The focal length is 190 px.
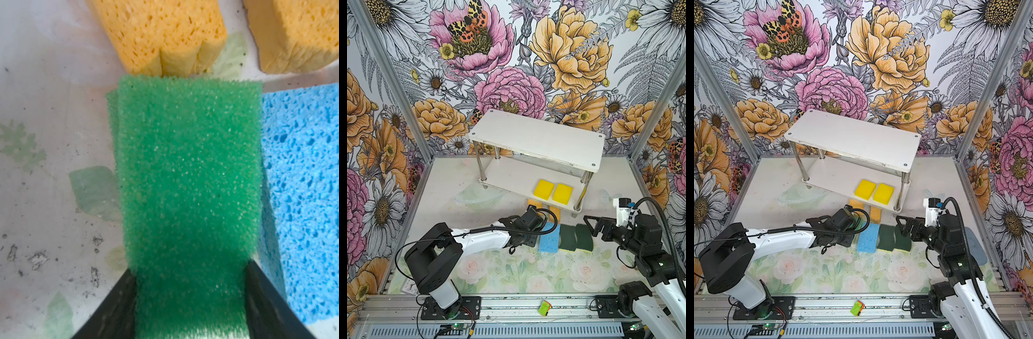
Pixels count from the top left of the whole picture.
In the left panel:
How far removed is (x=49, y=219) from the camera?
0.135m

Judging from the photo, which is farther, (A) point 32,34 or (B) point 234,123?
(A) point 32,34

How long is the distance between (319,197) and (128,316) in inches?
4.24

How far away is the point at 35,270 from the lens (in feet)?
0.444

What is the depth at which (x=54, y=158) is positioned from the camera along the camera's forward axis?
135 millimetres

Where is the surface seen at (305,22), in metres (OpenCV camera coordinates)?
(0.077, -0.078, 0.096)

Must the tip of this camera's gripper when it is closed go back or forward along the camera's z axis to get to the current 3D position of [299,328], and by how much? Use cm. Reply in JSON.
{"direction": "back", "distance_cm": 4.1}

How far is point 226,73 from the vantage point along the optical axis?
0.416 ft

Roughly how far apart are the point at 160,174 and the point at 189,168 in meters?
0.013

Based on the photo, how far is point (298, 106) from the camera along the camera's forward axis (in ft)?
0.315

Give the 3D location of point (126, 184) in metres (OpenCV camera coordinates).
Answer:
(-0.018, 0.006, 0.086)

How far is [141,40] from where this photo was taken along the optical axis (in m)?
0.097

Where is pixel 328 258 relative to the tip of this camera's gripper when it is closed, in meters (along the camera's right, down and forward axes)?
(0.075, -0.002, 0.001)

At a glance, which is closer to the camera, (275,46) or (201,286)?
(201,286)

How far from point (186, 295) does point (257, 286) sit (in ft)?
0.100

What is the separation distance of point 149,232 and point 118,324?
0.099 ft

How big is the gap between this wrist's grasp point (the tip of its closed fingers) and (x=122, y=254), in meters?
0.056

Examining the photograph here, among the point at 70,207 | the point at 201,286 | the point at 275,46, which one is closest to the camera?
the point at 201,286

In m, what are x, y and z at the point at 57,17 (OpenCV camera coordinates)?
(-0.073, -0.094, 0.134)

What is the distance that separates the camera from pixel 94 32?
13.3 centimetres

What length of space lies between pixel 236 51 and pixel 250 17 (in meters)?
0.022

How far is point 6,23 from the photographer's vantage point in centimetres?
13.7

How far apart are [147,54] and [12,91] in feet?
0.320

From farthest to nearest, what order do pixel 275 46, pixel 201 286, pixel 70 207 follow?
pixel 70 207 → pixel 275 46 → pixel 201 286

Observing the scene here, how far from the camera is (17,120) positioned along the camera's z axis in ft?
0.446

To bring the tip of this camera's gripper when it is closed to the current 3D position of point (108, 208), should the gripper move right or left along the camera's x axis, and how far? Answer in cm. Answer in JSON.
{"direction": "left", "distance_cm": 5.1}

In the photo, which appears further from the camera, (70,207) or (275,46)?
(70,207)
